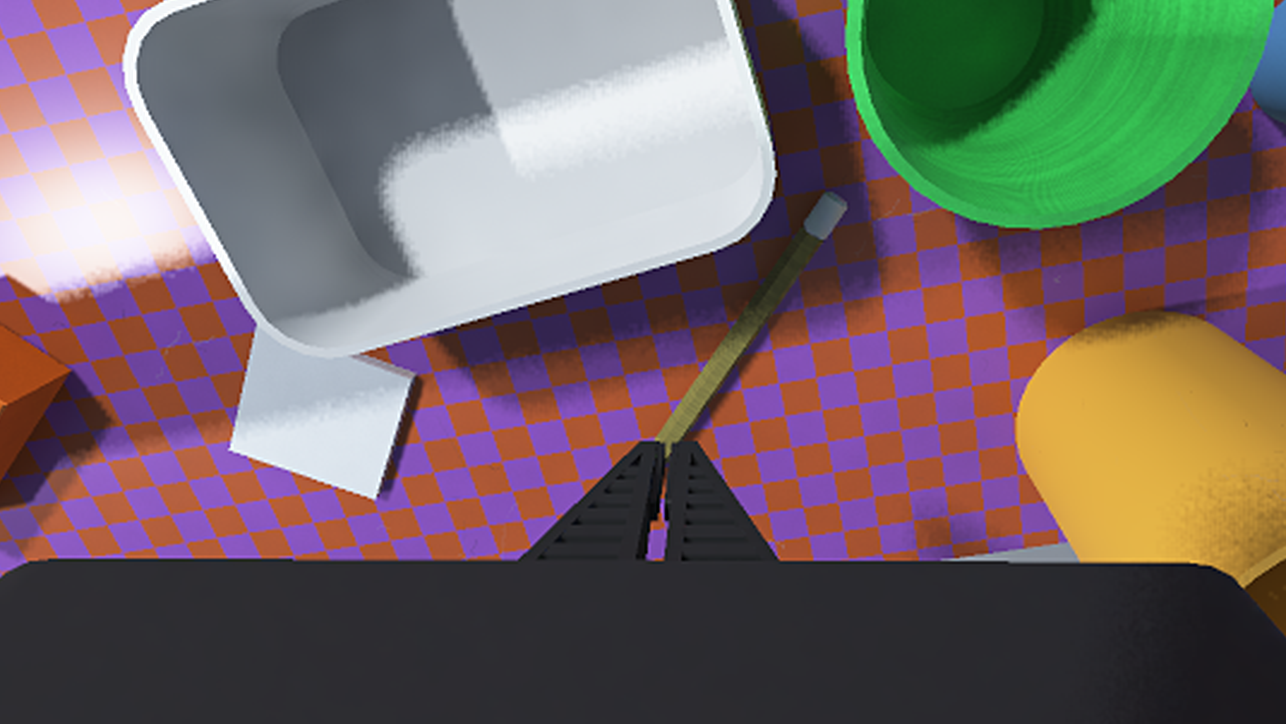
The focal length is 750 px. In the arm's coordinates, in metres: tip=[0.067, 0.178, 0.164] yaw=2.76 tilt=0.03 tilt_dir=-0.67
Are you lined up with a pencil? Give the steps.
Pencil: pixel (754, 317)
Where the gripper would land: (704, 252)
Error right in the picture ≈ 0.018 m
Error up in the picture ≈ -0.020 m
Picture right, in the arm's axes = (cos(yaw), sin(yaw)) = (cos(2.76), sin(2.76)) = (-0.928, 0.372)
Picture up, in the arm's axes = (-sin(yaw), cos(yaw)) = (-0.372, -0.928)
Move = error right · picture right + error up · picture up = 0.018 · (-0.928, 0.372) + (-0.020) · (-0.372, -0.928) = (-0.009, 0.025) m
Goal = tip + move = (0.067, 0.178) + (-0.009, 0.025) = (0.058, 0.203) m
Length of the move = √((-0.009)² + 0.025²) = 0.027 m
Lined up (within 0.02 m)? 0.027 ≥ 0.02, so no
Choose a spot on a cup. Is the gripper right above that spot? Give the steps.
Cup: pixel (1061, 5)
Where the gripper would land: (704, 252)
Error right in the picture ≈ 0.104 m
Error up in the picture ≈ 0.080 m
Picture right, in the arm's axes = (cos(yaw), sin(yaw)) = (cos(2.76), sin(2.76)) = (-0.928, 0.372)
Picture up, in the arm's axes = (-sin(yaw), cos(yaw)) = (-0.372, -0.928)
Move = error right · picture right + error up · picture up = 0.104 · (-0.928, 0.372) + 0.080 · (-0.372, -0.928) = (-0.126, -0.036) m
Goal = tip + move = (0.067, 0.178) + (-0.126, -0.036) = (-0.059, 0.142) m
Length of the move = √((-0.126)² + (-0.036)²) = 0.131 m
Lined up (within 0.02 m)? 0.131 ≥ 0.02, so no
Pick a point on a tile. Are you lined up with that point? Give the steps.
Tile: pixel (322, 413)
Where the gripper would land: (704, 252)
Error right in the picture ≈ -0.139 m
Error up in the picture ≈ -0.062 m
Picture right, in the arm's axes = (cos(yaw), sin(yaw)) = (cos(2.76), sin(2.76)) = (-0.928, 0.372)
Picture up, in the arm's axes = (-sin(yaw), cos(yaw)) = (-0.372, -0.928)
Move = error right · picture right + error up · picture up = -0.139 · (-0.928, 0.372) + (-0.062) · (-0.372, -0.928) = (0.152, 0.006) m
Goal = tip + move = (0.067, 0.178) + (0.152, 0.006) = (0.219, 0.184) m
Length of the move = √(0.152² + 0.006²) = 0.152 m
Lined up (within 0.02 m)? 0.152 ≥ 0.02, so no
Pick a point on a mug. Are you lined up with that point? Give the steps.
Mug: pixel (1270, 485)
Where the gripper would land: (704, 252)
Error right in the picture ≈ 0.137 m
Error up in the picture ≈ -0.024 m
Picture right, in the arm's axes = (cos(yaw), sin(yaw)) = (cos(2.76), sin(2.76)) = (-0.928, 0.372)
Picture up, in the arm's axes = (-sin(yaw), cos(yaw)) = (-0.372, -0.928)
Move = error right · picture right + error up · picture up = 0.137 · (-0.928, 0.372) + (-0.024) · (-0.372, -0.928) = (-0.118, 0.073) m
Goal = tip + move = (0.067, 0.178) + (-0.118, 0.073) = (-0.051, 0.251) m
Length of the move = √((-0.118)² + 0.073²) = 0.139 m
Lined up (within 0.02 m)? 0.139 ≥ 0.02, so no
